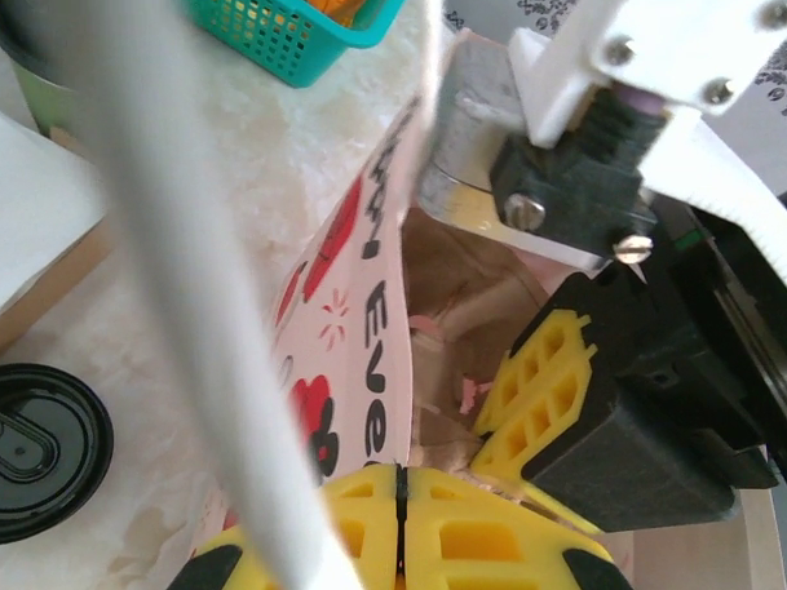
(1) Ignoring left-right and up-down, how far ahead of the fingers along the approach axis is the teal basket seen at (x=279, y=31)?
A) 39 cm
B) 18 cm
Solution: A
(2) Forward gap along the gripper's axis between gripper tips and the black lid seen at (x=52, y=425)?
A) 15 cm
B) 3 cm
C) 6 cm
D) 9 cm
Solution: A
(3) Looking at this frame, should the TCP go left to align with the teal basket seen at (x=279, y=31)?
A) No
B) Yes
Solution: B
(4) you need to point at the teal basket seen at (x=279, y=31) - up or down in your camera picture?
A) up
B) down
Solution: A
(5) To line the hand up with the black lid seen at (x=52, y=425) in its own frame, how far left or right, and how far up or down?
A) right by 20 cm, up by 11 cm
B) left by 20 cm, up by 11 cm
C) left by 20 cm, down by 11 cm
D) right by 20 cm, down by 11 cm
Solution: C
